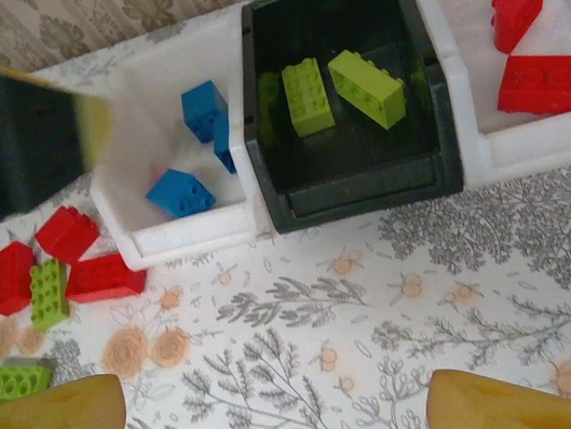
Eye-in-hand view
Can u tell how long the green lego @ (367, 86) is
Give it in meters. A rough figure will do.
0.07 meters
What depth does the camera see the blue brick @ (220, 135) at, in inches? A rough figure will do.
13 inches
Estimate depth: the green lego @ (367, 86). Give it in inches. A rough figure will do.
12 inches
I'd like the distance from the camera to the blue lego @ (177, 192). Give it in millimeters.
336 millimeters
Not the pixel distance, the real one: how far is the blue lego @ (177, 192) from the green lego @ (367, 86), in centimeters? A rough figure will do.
16 centimeters
